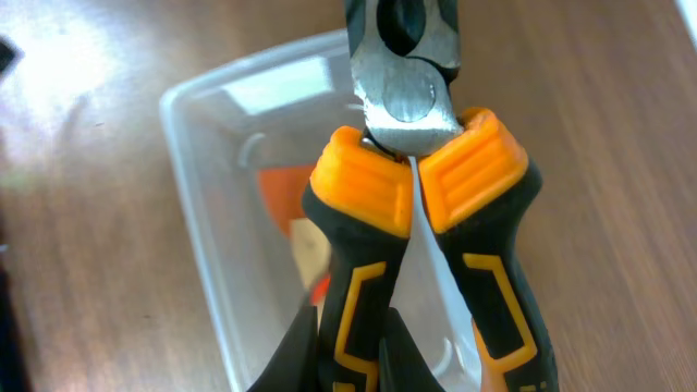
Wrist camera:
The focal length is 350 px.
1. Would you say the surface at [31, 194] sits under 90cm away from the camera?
Yes
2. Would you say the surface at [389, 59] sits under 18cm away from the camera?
Yes
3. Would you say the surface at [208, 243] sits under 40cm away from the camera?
Yes
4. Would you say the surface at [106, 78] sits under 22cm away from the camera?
No
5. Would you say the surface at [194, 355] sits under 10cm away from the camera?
No
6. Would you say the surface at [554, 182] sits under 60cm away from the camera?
Yes
